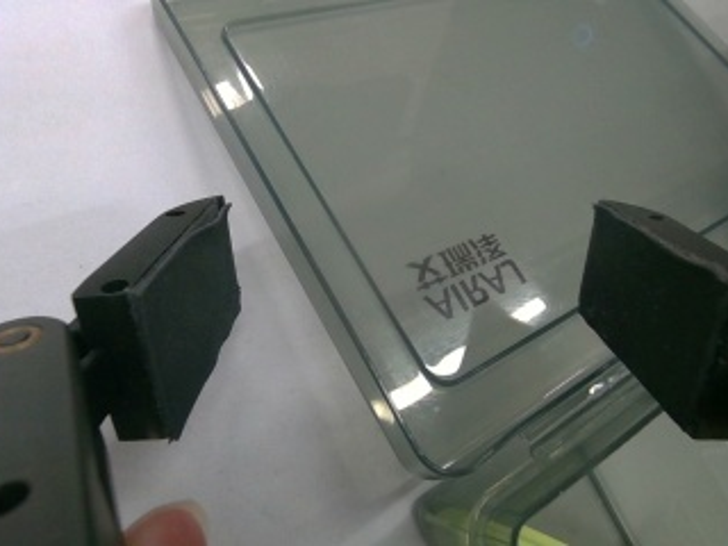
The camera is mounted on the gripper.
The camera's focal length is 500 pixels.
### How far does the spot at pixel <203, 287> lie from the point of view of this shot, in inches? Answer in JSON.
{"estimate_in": 3.1}

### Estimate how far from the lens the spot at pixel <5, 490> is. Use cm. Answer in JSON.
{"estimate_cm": 3.9}

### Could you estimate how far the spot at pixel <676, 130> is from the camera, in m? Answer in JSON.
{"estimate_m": 0.172}

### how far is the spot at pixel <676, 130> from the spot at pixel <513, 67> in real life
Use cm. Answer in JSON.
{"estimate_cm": 6.7}

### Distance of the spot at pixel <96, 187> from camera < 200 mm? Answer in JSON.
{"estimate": true}

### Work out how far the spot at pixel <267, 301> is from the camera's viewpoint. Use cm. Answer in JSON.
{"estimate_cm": 11.4}

